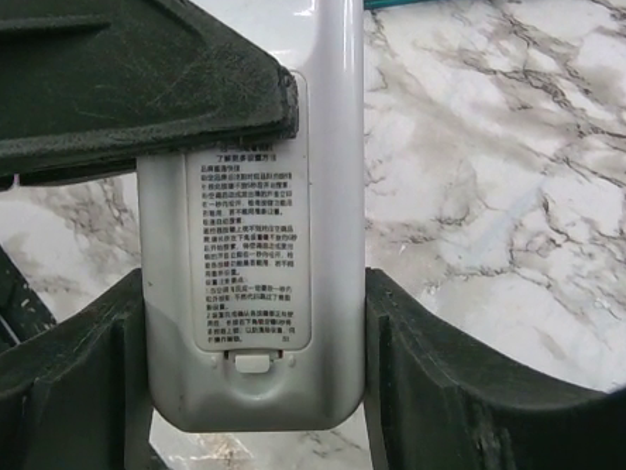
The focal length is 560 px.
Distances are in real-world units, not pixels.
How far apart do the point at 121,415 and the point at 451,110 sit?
0.28 meters

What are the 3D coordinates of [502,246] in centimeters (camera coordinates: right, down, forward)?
(10.2, 0.6, 30.4)

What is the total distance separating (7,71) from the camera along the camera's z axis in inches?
3.81

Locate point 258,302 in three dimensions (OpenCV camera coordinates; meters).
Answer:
(-0.011, 0.014, 0.115)

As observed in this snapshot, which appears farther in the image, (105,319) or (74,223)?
(74,223)

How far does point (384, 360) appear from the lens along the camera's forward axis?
0.11 metres

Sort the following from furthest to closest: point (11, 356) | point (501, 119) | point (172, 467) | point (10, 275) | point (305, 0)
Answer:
point (10, 275) → point (501, 119) → point (172, 467) → point (305, 0) → point (11, 356)

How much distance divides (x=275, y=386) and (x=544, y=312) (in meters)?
0.21

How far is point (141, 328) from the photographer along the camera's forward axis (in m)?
0.12

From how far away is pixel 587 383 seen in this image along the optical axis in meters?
0.27

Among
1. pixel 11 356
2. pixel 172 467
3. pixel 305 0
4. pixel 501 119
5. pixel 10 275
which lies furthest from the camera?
pixel 10 275

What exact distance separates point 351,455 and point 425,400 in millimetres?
217

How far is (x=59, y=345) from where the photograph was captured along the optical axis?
0.09m

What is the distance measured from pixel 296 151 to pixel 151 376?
0.06 metres

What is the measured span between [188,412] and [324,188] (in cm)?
5.5

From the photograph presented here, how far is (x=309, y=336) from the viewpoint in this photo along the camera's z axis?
116mm

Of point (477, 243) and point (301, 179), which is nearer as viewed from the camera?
point (301, 179)

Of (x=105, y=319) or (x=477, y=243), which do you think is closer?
(x=105, y=319)

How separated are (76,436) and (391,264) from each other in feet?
0.80

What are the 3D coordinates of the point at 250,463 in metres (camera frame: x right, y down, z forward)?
(-0.033, 0.118, 0.289)

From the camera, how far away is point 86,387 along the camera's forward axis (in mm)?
87

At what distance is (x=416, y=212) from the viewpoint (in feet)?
1.05

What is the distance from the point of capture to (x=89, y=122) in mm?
97
